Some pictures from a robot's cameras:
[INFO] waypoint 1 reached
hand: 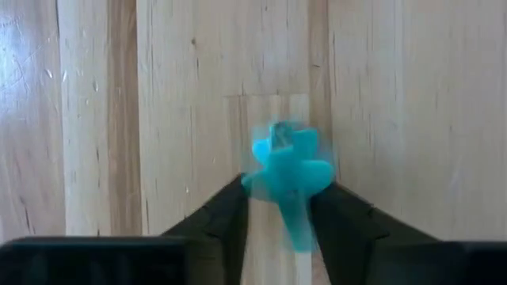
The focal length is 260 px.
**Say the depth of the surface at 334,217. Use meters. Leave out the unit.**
0.077

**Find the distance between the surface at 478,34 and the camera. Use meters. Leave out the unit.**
0.127

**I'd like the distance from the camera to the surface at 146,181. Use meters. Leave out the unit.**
0.138

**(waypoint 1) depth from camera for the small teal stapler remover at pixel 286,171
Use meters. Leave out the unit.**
0.092

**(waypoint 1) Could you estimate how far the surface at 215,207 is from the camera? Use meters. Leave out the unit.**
0.072

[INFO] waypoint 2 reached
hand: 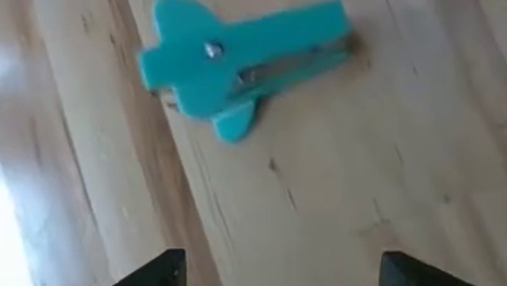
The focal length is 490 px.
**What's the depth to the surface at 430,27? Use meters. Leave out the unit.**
0.138

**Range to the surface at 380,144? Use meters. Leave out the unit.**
0.140

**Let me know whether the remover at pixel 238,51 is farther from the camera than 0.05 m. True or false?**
True.

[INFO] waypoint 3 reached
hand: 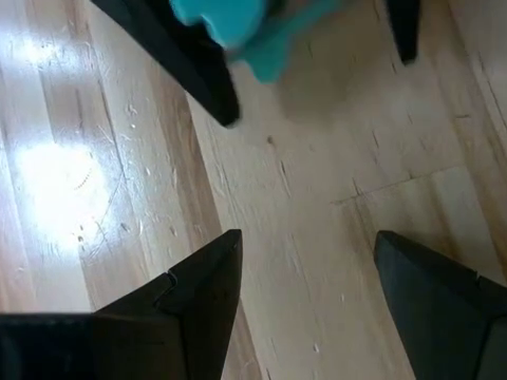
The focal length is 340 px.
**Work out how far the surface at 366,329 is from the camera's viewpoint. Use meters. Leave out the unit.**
0.113

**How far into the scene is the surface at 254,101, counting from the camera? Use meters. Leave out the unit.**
0.131

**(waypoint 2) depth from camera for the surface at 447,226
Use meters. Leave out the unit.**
0.129

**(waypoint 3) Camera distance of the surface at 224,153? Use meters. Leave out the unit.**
0.138

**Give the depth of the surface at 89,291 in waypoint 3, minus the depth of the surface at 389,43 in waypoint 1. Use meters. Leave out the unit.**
0.045

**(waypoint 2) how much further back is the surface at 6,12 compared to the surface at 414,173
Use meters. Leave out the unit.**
0.083

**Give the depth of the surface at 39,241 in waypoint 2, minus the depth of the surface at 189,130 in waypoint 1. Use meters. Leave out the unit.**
0.060

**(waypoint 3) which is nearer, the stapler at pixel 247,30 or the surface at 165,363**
surface at 165,363

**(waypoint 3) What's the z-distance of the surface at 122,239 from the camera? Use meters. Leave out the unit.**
0.164

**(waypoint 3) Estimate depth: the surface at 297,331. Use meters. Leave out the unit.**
0.124

